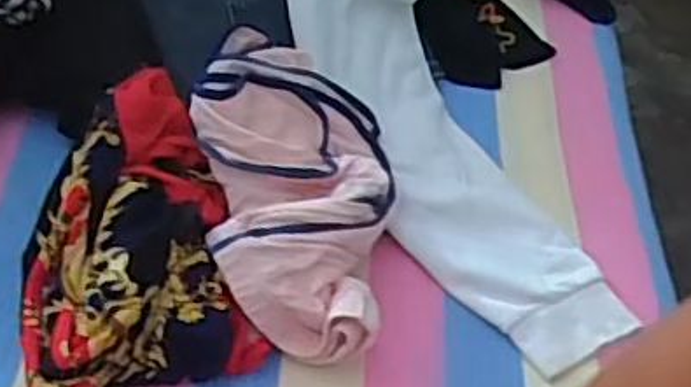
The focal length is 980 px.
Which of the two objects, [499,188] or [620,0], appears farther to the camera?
[620,0]

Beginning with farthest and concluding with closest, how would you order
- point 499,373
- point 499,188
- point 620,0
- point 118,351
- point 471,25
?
point 620,0 > point 471,25 > point 499,188 > point 499,373 > point 118,351

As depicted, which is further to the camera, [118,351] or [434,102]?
[434,102]

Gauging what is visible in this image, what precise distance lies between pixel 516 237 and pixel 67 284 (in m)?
0.325

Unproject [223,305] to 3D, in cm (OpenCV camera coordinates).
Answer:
(-7.8, 7.2, 62.3)

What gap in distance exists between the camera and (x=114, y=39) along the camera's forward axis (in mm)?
775

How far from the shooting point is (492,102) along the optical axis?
0.845m

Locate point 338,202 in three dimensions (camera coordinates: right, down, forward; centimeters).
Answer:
(-0.5, 0.6, 64.5)

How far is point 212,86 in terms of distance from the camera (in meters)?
0.696

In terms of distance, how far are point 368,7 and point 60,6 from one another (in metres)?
0.244

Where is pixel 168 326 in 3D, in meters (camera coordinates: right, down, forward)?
(-0.111, 0.083, 0.611)

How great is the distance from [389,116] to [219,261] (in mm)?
206

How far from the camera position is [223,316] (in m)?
0.621

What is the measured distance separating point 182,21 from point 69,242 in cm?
22.4

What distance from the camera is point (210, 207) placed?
69.0 cm

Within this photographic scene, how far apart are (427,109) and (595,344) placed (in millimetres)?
235

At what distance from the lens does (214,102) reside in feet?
2.252

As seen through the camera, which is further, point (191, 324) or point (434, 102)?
point (434, 102)

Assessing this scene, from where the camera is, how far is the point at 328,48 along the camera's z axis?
0.753m

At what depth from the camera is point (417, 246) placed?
71.1cm

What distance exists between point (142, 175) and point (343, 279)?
0.162 m

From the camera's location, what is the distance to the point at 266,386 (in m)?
0.633

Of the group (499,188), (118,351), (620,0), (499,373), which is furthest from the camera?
(620,0)
